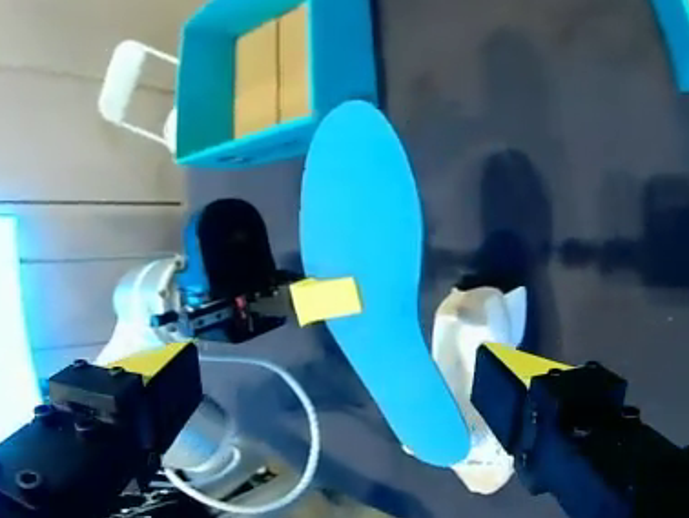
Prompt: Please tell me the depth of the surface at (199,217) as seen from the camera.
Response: about 28.2 cm

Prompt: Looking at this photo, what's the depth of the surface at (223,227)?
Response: about 29.3 cm

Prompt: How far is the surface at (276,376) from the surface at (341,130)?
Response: about 61.4 cm

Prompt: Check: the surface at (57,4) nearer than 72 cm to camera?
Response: no

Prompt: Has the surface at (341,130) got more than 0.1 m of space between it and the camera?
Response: yes

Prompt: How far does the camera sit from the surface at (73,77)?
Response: about 140.7 cm

